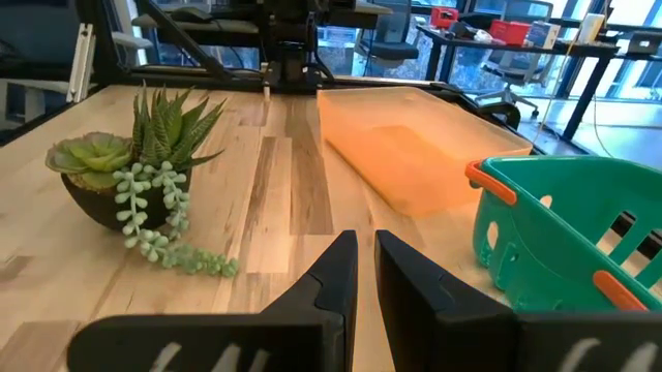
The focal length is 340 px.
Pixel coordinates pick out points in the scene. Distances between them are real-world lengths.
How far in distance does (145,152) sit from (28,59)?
2.136 ft

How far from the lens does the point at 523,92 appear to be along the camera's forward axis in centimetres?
357.7

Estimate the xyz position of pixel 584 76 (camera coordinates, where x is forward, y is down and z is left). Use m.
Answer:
(3.439, -1.131, -2.571)

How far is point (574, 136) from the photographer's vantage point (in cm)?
300.9

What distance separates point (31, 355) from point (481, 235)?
1.098 feet

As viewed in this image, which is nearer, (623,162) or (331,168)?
(623,162)

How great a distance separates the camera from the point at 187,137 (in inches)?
11.55

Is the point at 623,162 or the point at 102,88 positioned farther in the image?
the point at 102,88

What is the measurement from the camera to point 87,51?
589mm

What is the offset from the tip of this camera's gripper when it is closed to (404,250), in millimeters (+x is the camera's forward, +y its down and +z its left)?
(-21, -1, -7)

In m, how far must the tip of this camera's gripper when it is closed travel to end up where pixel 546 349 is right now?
0.07

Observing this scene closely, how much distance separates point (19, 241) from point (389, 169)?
1.131 ft

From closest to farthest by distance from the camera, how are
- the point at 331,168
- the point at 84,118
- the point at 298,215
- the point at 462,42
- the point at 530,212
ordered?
the point at 530,212 → the point at 298,215 → the point at 331,168 → the point at 84,118 → the point at 462,42

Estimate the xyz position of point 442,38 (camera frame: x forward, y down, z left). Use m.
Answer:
(2.321, -1.026, -0.730)

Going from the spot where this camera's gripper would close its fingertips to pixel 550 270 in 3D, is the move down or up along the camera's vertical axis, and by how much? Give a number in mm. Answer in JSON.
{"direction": "down", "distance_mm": 34}

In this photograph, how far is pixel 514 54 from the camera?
3.29 m

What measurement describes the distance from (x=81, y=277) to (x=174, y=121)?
0.14 m

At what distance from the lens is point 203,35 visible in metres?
0.99

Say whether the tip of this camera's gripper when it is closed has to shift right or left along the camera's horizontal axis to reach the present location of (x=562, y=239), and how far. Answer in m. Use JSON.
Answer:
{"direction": "right", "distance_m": 0.122}

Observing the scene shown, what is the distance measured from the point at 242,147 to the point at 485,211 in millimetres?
332

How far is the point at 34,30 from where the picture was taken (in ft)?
3.90

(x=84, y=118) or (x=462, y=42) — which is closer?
(x=84, y=118)

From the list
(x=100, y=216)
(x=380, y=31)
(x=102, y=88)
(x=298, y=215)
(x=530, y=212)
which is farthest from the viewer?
(x=380, y=31)

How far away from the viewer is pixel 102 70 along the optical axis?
633 millimetres

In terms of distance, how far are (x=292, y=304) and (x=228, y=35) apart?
1111mm

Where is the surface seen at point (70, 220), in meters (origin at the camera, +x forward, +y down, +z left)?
(0.311, 0.033, 0.251)

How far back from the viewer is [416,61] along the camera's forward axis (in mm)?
3309
